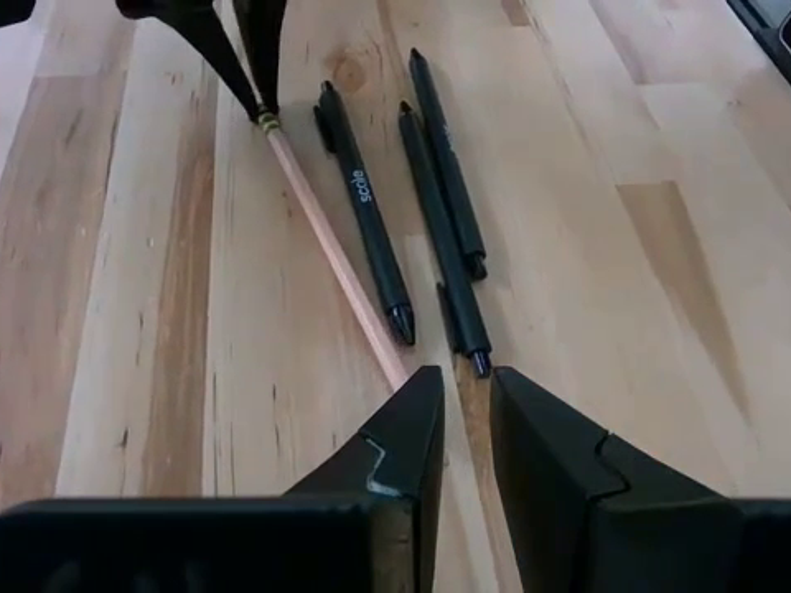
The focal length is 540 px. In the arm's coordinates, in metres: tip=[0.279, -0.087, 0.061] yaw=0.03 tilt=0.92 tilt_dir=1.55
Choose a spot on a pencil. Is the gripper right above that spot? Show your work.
Pencil: at (333, 247)
Going straight down, the gripper lands at: (443, 483)
Offset right in the picture ≈ -0.043 m
Offset up in the picture ≈ 0.090 m
Picture right, in the arm's axes = (cos(yaw), sin(yaw)) = (cos(0.03), sin(0.03)) = (1.000, 0.030)
Picture up, in the arm's axes = (-sin(yaw), cos(yaw)) = (-0.030, 1.000)
Move = offset right · picture right + offset up · picture up = -0.043 · (1.000, 0.030) + 0.090 · (-0.030, 1.000) = (-0.046, 0.089) m
Goal = tip + move = (0.279, -0.087) + (-0.046, 0.089) = (0.233, 0.002) m
Length of the move = √((-0.046)² + 0.089²) = 0.100 m
Lined up (within 0.02 m)? 0.100 ≥ 0.02, so no
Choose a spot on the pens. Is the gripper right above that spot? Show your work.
Pens: at (434, 201)
Going straight down, the gripper lands at: (443, 483)
Offset right in the picture ≈ -0.004 m
Offset up in the picture ≈ 0.114 m
Picture right, in the arm's axes = (cos(yaw), sin(yaw)) = (cos(0.03), sin(0.03)) = (1.000, 0.030)
Picture up, in the arm's axes = (-sin(yaw), cos(yaw)) = (-0.030, 1.000)
Move = offset right · picture right + offset up · picture up = -0.004 · (1.000, 0.030) + 0.114 · (-0.030, 1.000) = (-0.007, 0.114) m
Goal = tip + move = (0.279, -0.087) + (-0.007, 0.114) = (0.272, 0.027) m
Length of the move = √((-0.007)² + 0.114²) = 0.114 m
Lined up (within 0.02 m)? 0.114 ≥ 0.02, so no
